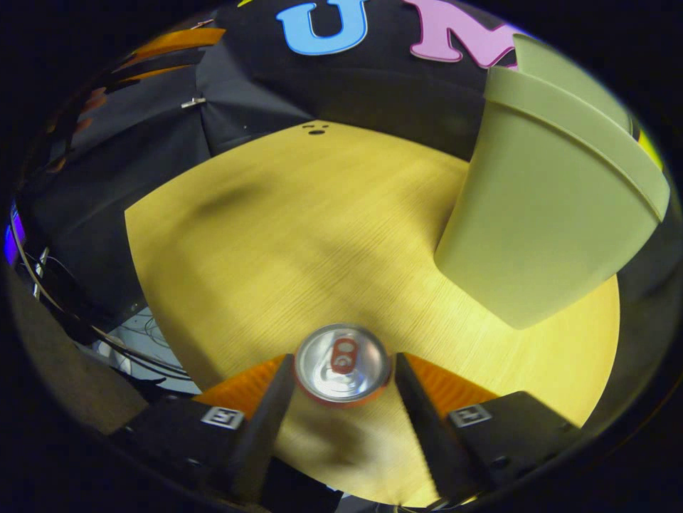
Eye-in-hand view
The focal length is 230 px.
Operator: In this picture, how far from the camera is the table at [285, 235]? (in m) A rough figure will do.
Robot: It's about 0.32 meters away.
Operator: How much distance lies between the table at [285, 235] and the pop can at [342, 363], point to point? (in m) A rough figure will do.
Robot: Around 0.23 meters.
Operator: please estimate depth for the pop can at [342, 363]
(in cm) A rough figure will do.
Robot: Depth: 12 centimeters.
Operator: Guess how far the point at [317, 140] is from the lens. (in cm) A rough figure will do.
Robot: I'd estimate 57 centimeters.
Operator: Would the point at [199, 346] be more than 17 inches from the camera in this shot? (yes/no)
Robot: no
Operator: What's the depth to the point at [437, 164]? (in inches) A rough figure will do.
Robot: The camera is 19 inches from the point at [437, 164].
